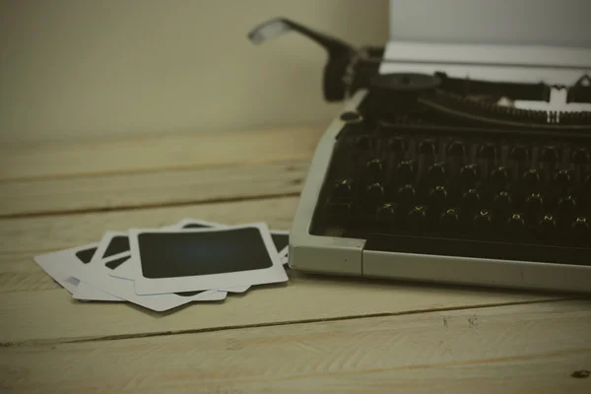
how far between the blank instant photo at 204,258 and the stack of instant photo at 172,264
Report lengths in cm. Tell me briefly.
1.9 cm
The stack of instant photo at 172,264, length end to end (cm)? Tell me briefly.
Around 14.1 cm, longest side.
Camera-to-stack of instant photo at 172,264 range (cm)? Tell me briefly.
About 64.2 cm from the camera.
